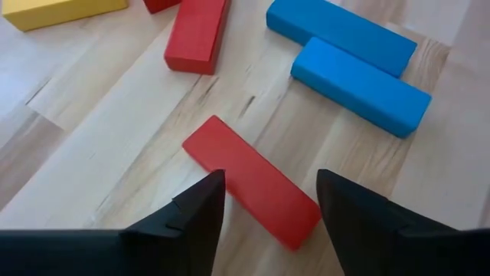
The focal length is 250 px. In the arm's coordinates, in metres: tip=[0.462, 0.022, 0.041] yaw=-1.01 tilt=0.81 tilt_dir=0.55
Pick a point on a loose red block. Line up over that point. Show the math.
Loose red block: at (249, 179)
Going straight down, the gripper lands at: (267, 192)
Error right in the picture ≈ -0.010 m
Error up in the picture ≈ 0.006 m
Picture right, in the arm's axes = (cos(yaw), sin(yaw)) = (cos(-1.01), sin(-1.01)) = (0.532, -0.847)
Picture up, in the arm's axes = (-sin(yaw), cos(yaw)) = (0.847, 0.532)
Move = error right × picture right + error up × picture up = -0.010 × (0.532, -0.847) + 0.006 × (0.847, 0.532) = (0.000, 0.012) m
New position = tip + move = (0.462, 0.022) + (0.000, 0.012) = (0.462, 0.034) m
Length of the move = √(0.000² + 0.012²) = 0.012 m
Already lined up (within 0.02 m)? 0.012 < 0.02, so yes
